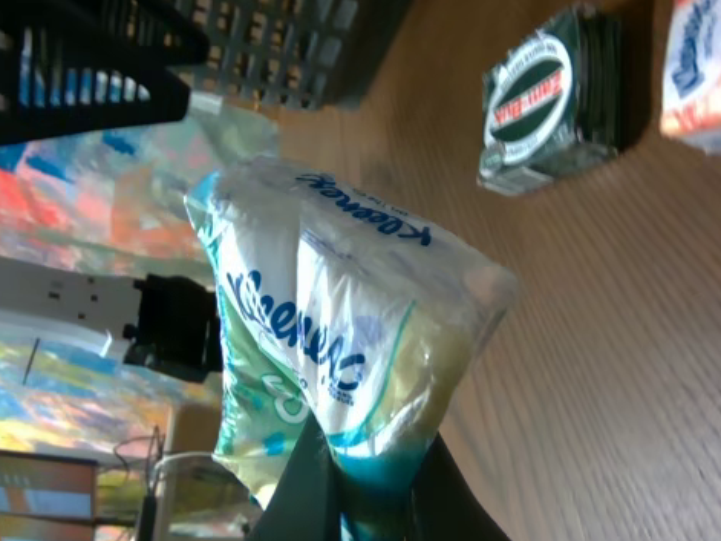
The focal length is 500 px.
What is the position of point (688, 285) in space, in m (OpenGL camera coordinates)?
(0.107, -0.005, -0.162)

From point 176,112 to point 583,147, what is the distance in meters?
0.160

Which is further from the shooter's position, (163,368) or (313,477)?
(163,368)

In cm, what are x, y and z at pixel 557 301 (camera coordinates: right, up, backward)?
(8.4, -1.3, -21.2)

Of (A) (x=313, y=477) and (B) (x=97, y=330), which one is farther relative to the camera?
(B) (x=97, y=330)

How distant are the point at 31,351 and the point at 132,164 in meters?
0.692

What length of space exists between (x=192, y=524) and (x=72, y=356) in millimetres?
590

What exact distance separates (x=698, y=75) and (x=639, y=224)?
0.189 ft

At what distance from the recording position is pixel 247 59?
0.435m

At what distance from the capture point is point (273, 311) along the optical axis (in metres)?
0.086

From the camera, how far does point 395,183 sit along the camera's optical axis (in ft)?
1.279

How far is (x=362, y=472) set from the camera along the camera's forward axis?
7.1 centimetres

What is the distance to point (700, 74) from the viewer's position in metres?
0.140

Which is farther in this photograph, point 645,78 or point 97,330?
point 97,330

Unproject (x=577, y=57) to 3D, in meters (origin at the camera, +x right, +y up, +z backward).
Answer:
(0.085, 0.083, -0.193)

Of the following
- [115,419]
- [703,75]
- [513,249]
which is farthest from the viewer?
[115,419]

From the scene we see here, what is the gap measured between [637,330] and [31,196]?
115.2 cm

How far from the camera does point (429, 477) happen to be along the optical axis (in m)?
0.067

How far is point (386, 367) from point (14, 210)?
120.8 cm

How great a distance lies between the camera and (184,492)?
1.349m

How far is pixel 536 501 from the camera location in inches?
8.00

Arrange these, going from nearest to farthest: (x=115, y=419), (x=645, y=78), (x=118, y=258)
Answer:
(x=645, y=78) → (x=118, y=258) → (x=115, y=419)

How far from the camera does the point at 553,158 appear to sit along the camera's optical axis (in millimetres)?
204
